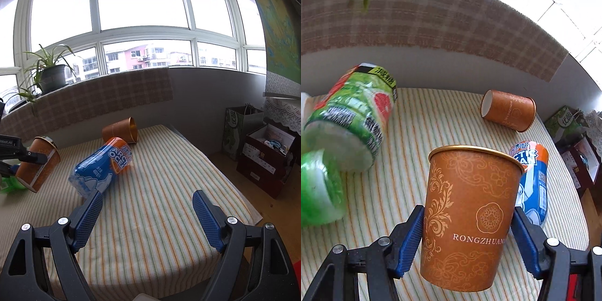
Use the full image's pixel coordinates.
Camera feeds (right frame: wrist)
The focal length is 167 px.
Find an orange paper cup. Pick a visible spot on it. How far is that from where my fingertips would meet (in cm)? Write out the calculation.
Where the fingertips would meet: at (466, 211), depth ≈ 13.1 cm
Orange paper cup: at (466, 212), depth ≈ 8.5 cm
Forward = object depth − fingertip depth = 8.5 − 13.1 = -4.6 cm
Right of the fingertips ≈ 0.0 cm
Down from the fingertips ≈ -1.2 cm
Straight-line distance = √(forward² + right² + down²) = √((-4.6)² + 0.0² + (-1.2)²) = 4.8 cm
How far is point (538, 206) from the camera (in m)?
0.17
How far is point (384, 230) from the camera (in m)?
0.15
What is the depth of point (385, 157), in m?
0.18
